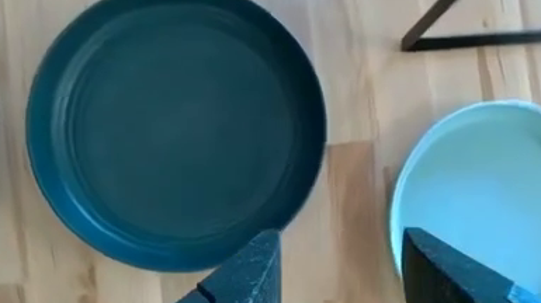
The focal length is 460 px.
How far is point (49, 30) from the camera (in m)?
0.327
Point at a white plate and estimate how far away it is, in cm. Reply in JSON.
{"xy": [500, 190], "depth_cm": 36.9}
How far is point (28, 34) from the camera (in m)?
0.325
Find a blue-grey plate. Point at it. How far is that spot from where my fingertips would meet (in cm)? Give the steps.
Where the fingertips would meet: pixel (346, 248), depth: about 10.9 cm
Blue-grey plate: pixel (176, 112), depth: about 33.0 cm
Ahead = object depth - fingertip depth = 33.0 - 10.9 = 22.1 cm
Right of the fingertips: about -10.1 cm
Down from the fingertips: about -6.0 cm
Straight-line distance = sqrt(ahead^2 + right^2 + down^2) = sqrt(22.1^2 + (-10.1)^2 + (-6.0)^2) = 25.0 cm
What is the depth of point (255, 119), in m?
0.336
